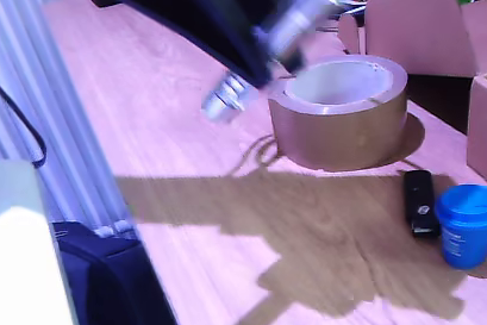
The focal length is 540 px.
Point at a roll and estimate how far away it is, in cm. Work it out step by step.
Position in the image: (339, 108)
Edges: (271, 115), (406, 111)
Size in pixels = √((406 - 271)² + (115 - 111)²) = 135 px
Actual size ≈ 10.4 cm
Distance from the camera = focal length × actual size / size in pixels = 540 × 10.4 / 135 = 41.6 cm
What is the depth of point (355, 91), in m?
0.47
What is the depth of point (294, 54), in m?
0.23
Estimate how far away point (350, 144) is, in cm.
40.0
